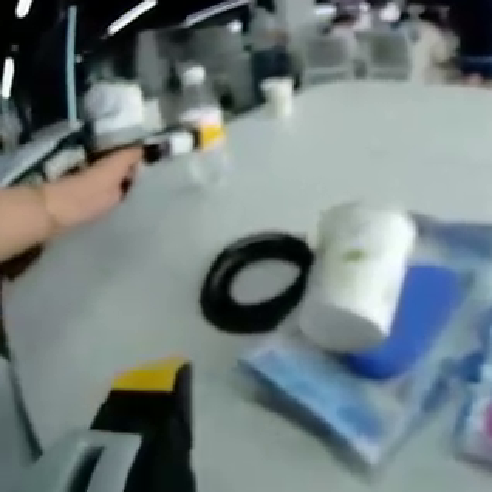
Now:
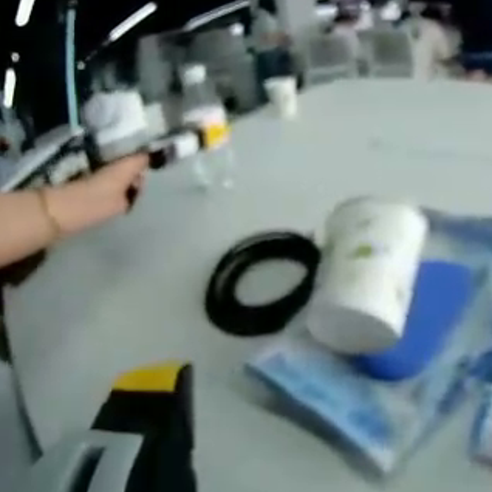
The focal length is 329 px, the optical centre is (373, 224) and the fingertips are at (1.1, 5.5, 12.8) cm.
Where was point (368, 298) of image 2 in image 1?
[357, 299]
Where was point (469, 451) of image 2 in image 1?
[452, 447]
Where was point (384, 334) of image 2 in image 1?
[372, 335]
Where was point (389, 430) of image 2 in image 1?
[376, 426]
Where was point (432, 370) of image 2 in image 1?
[417, 370]
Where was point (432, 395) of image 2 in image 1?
[417, 393]
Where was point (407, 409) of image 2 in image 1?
[393, 406]
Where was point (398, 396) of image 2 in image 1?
[385, 394]
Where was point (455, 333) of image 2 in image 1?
[441, 335]
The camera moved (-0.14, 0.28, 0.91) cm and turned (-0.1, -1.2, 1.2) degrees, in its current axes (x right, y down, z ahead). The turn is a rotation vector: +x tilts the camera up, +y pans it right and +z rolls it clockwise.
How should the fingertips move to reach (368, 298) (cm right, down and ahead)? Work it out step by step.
In image 1: (357, 299)
Lens distortion: small
With the camera's turn undone = (357, 299) rotated by (0.1, 1.2, -1.2) degrees = (365, 299)
Parallax in x = 365 - 368 = -3 px, too small to triangulate
Estimated depth ≈ 16.3 cm
Right of the camera = (x - centre x) * depth / focal length = (368 - 373) * 16.3 / 329 = -0.2 cm
Down from the camera = (y - centre y) * depth / focal length = (298 - 224) * 16.3 / 329 = 3.7 cm
Offset = (right, down, depth) - fingertips = (-0.2, 3.7, 16.3) - (1.1, 5.5, 12.8) = (-1.3, -1.8, 3.5) cm
Between the fingers? no
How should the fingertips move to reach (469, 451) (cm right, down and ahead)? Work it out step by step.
In image 1: (452, 447)
Lens distortion: too large to triangulate
Estimated depth ≈ 14.2 cm
Right of the camera ≈ 5.2 cm
Down from the camera ≈ 12.3 cm
Offset = (right, down, depth) - fingertips = (5.2, 12.3, 14.2) - (1.1, 5.5, 12.8) = (4.1, 6.8, 1.4) cm
Between the fingers? no
